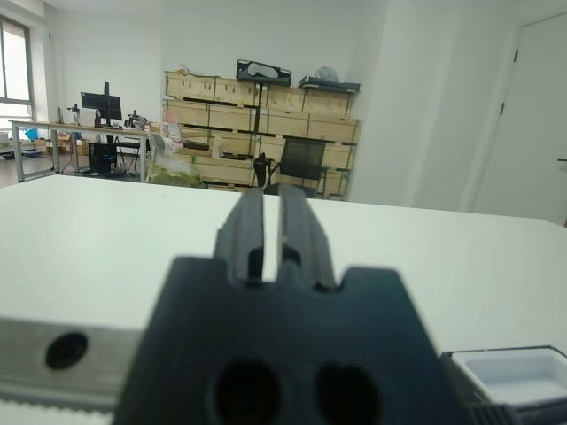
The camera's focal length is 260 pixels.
Input: Guess how far the point at <315, 102> is from the lens.
(A) 575 cm
(B) 399 cm
(C) 277 cm
(D) 192 cm
Output: (C) 277 cm
Input: Is the camera closer to the point at <457, 350> than to the point at <328, 94>?
(A) Yes
(B) No
Output: (A) Yes
Input: What distance is the point at <437, 96> from the camera at?
(A) 229 cm
(B) 80 cm
(C) 136 cm
(D) 48 cm
Output: (A) 229 cm
Input: please estimate depth for the point at <210, 209>
(A) 89 cm
(B) 52 cm
Output: (B) 52 cm
